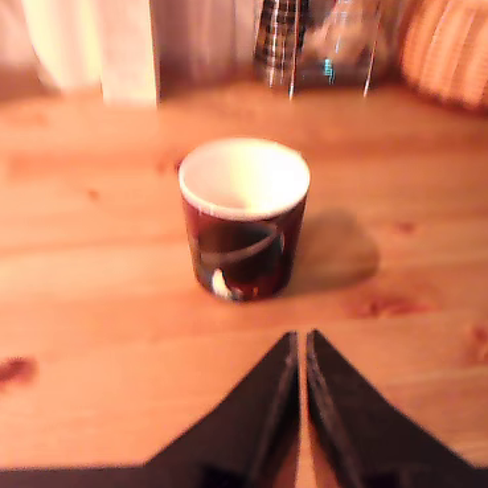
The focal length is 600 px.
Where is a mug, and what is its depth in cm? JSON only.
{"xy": [244, 185], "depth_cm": 41.6}
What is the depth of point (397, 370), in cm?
36.0
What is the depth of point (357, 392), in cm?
10.0
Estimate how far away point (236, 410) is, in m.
0.095
